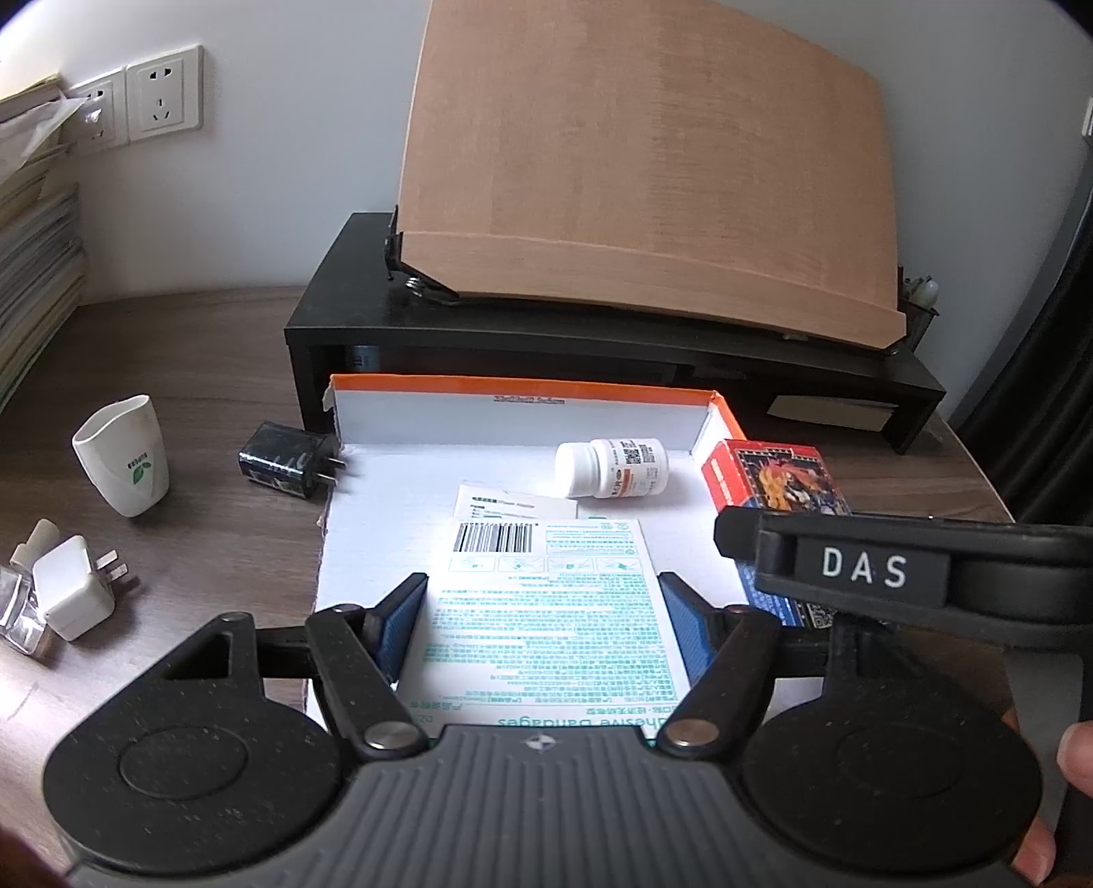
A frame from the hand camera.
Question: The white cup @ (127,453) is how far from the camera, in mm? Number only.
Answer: 196

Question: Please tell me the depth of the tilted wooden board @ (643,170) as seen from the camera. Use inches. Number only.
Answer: 10.8

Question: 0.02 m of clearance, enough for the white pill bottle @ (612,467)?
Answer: No

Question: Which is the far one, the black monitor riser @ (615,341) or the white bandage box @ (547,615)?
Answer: black monitor riser

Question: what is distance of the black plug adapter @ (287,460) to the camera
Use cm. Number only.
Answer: 24.3

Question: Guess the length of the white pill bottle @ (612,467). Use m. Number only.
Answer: 0.061

